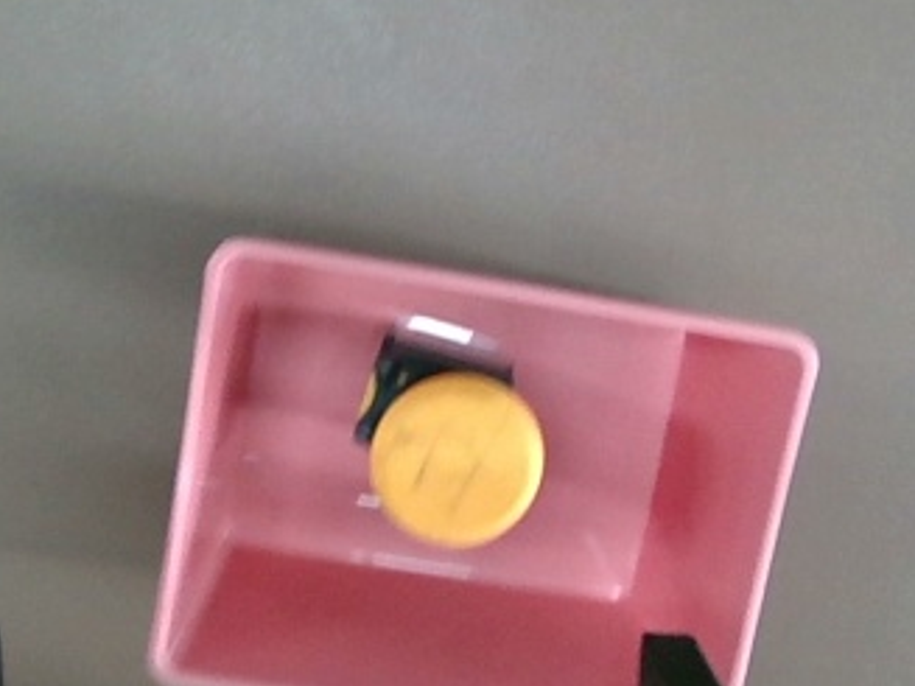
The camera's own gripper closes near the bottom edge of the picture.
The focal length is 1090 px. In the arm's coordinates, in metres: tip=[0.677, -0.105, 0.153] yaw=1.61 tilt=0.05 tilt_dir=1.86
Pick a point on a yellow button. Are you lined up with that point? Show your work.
Yellow button: pixel (451, 460)
Going straight down, the gripper lands at: (331, 416)
Gap right in the image: about 0.026 m
Gap up in the image: about 0.010 m, ignoring height (the point only appears below the landing spot because of the viewpoint)
Image right, in the arm's axes = (cos(yaw), sin(yaw)) = (cos(1.61), sin(1.61)) = (-0.039, 0.999)
Image up, in the arm's axes = (-sin(yaw), cos(yaw)) = (-0.999, -0.039)
Move = gap right * image right + gap up * image up = 0.026 * (-0.039, 0.999) + 0.010 * (-0.999, -0.039) = (-0.011, 0.026) m
New position = tip + move = (0.677, -0.105) + (-0.011, 0.026) = (0.666, -0.079) m
Distance to move = sqrt((-0.011)^2 + 0.026^2) = 0.028 m
Lined up (within 0.02 m)? 0.028 >= 0.02, so no
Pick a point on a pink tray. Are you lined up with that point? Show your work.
Pink tray: pixel (423, 620)
Going straight down, the gripper lands at: (331, 416)
Gap right in the image: about 0.025 m
Gap up in the image: about -0.054 m
Image right, in the arm's axes = (cos(yaw), sin(yaw)) = (cos(1.61), sin(1.61)) = (-0.039, 0.999)
Image up, in the arm's axes = (-sin(yaw), cos(yaw)) = (-0.999, -0.039)
Move = gap right * image right + gap up * image up = 0.025 * (-0.039, 0.999) + (-0.054) * (-0.999, -0.039) = (0.053, 0.027) m
New position = tip + move = (0.677, -0.105) + (0.053, 0.027) = (0.730, -0.078) m
Distance to move = sqrt(0.053^2 + 0.027^2) = 0.059 m
Lined up (within 0.02 m)? 0.059 >= 0.02, so no
